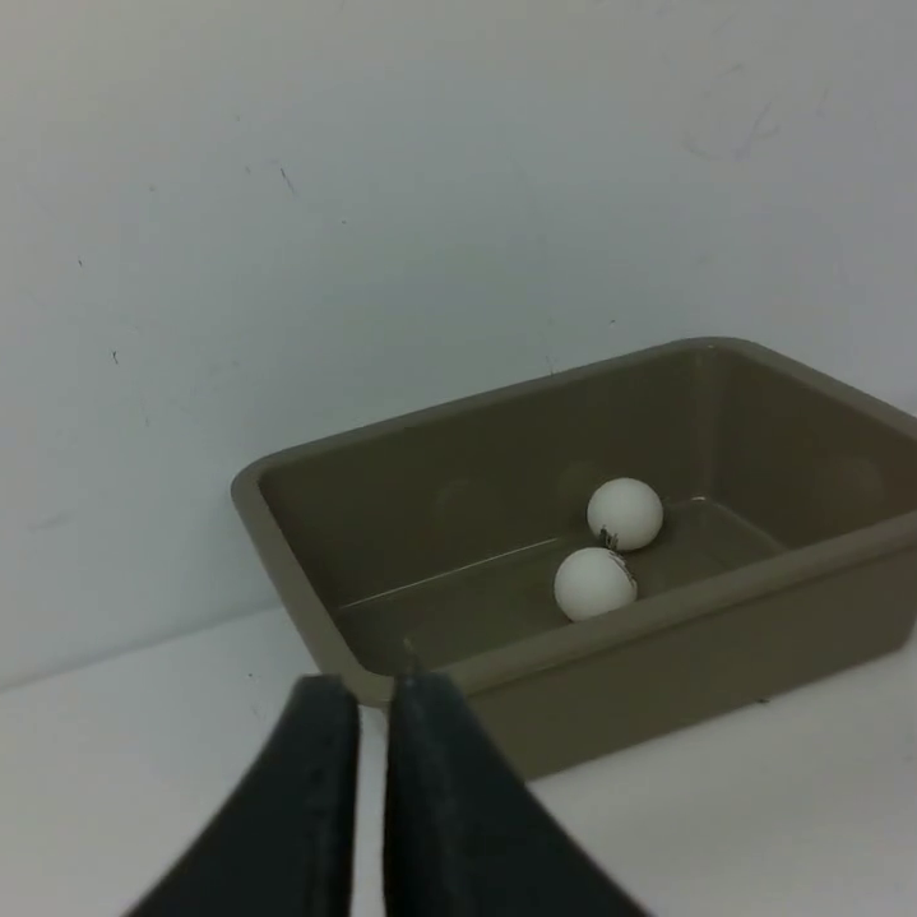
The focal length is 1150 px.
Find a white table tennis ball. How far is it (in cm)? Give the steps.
Location: (594, 587)
Edges: (555, 596), (625, 568)
Span in the image = sqrt((625 - 555)**2 + (596 - 568)**2) = 75 px
True span ~ 3.6 cm
Depth = focal length * true span / span in the image = 1150 * 3.6 / 75 = 55.2 cm
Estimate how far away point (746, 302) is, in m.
0.666
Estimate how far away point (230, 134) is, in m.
0.527
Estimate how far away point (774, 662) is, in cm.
49.3
